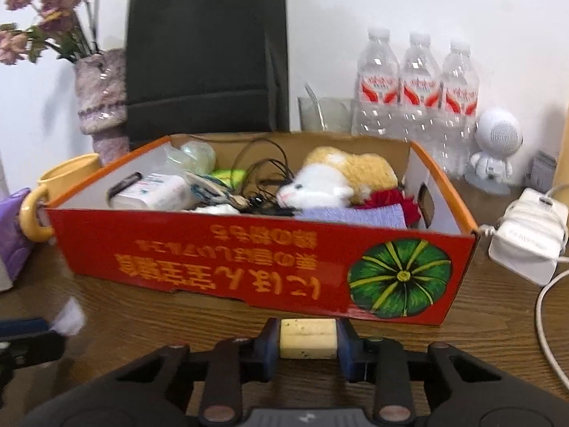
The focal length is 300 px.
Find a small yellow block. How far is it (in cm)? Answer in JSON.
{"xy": [302, 337], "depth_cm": 12.8}
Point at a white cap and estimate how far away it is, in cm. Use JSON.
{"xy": [375, 33], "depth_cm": 33.3}
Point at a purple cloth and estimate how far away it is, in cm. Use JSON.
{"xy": [387, 216], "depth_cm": 23.9}
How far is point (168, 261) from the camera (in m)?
0.182
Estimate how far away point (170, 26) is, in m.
0.301
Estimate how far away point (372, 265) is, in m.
0.158
